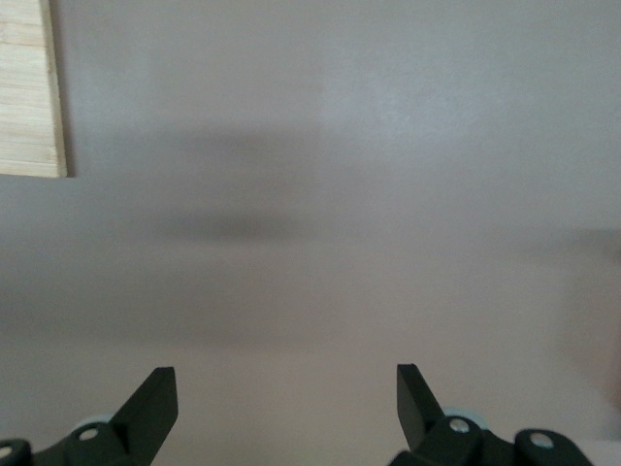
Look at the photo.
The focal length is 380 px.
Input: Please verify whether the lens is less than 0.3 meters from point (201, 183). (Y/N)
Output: N
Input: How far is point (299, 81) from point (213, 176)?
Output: They're about 160 millimeters apart.
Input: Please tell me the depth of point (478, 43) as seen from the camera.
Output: Depth: 429 millimeters.
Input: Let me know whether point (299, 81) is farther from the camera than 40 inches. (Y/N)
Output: N
